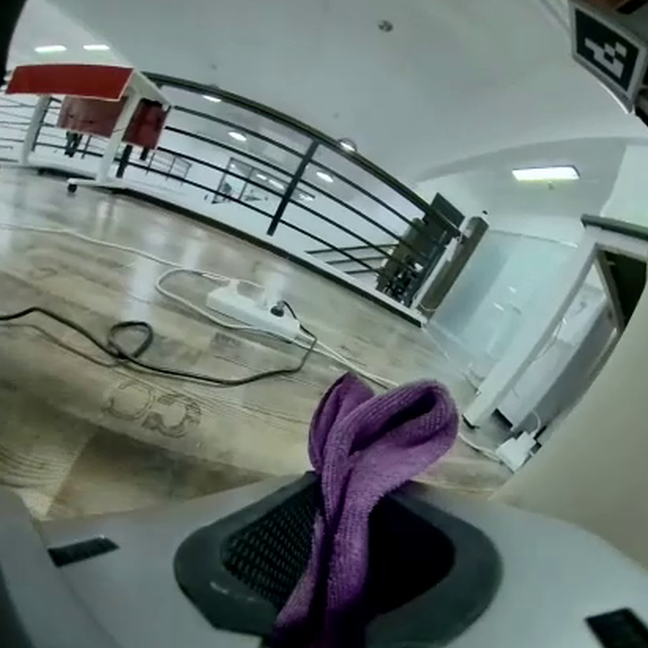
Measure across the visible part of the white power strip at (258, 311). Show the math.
Real size ≈ 22.6 cm
Edges: (212, 292), (300, 328)
Size in the image = sqrt((300 - 212)^2 + (328 - 292)^2) = 95 px
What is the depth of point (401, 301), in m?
2.43
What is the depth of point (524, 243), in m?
3.30
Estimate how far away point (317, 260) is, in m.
2.00
